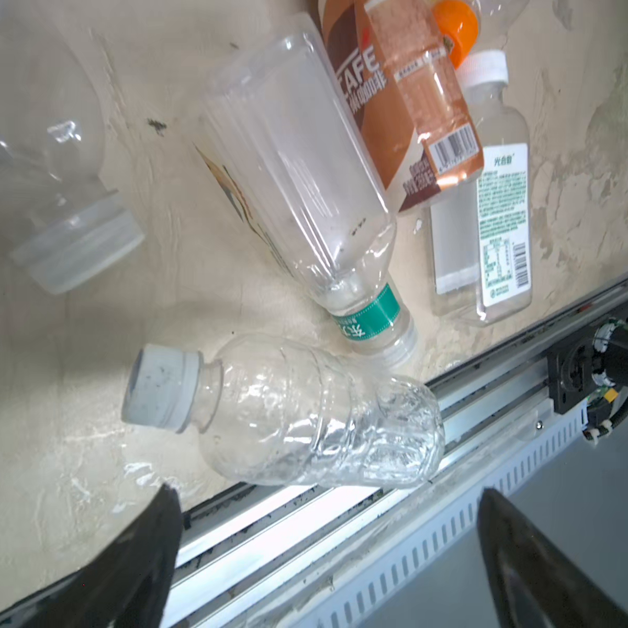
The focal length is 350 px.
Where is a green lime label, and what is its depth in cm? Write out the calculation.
Position in the image: (360, 325)
Edge pixels: (343, 333), (397, 300)
Size in the image = sqrt((397 - 343)^2 + (333 - 300)^2) = 63 px
Physical size ≈ 3.3 cm
Distance = focal length * physical size / size in the image = 350 * 3.3 / 63 = 18.3 cm
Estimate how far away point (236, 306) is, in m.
0.190
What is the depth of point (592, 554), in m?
0.446
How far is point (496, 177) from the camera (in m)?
0.223
